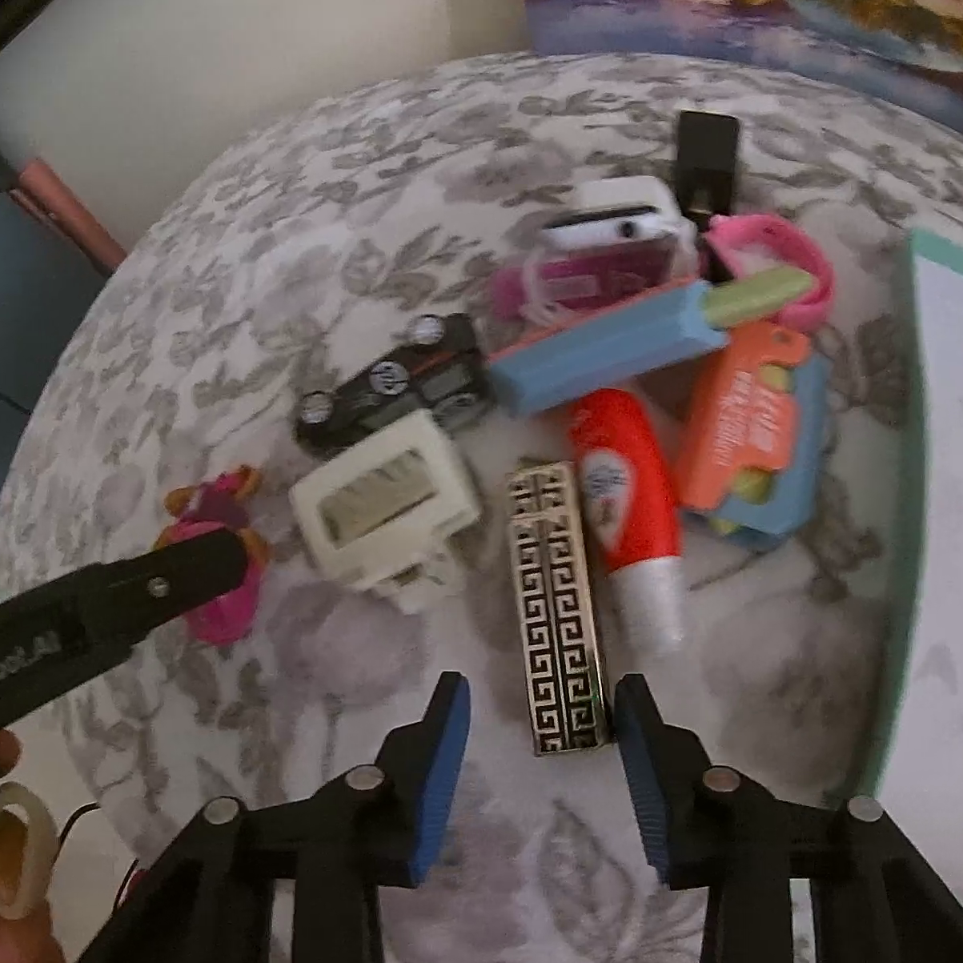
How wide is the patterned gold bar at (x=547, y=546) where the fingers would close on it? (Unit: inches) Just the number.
0.8
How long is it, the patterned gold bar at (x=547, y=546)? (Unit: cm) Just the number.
7.9
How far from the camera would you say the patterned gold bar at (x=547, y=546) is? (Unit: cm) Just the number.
13.4
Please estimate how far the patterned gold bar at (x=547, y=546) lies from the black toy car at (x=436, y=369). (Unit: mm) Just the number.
68
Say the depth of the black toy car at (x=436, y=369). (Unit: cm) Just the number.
14.7
